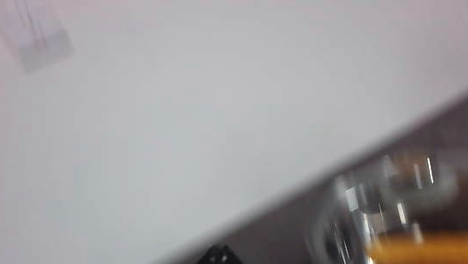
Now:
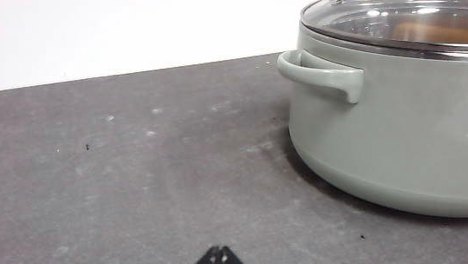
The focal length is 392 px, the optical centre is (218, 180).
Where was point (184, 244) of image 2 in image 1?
out of view
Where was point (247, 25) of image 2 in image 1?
[253, 189]
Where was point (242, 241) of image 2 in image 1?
out of view
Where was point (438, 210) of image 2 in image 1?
out of view
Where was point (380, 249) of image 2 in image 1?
out of view
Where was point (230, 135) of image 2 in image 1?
out of view
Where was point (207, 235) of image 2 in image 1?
out of view
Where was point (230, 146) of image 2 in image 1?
out of view
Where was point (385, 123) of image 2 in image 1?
out of view
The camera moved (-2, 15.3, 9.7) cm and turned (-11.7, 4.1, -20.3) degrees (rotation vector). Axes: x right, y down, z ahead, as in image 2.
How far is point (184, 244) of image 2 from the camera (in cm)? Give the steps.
Match in image 1: out of view, so can't triangulate
Estimated depth ≈ 31.6 cm
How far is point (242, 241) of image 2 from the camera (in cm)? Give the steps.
Match in image 1: out of view, so can't triangulate
Estimated depth ≈ 31.3 cm
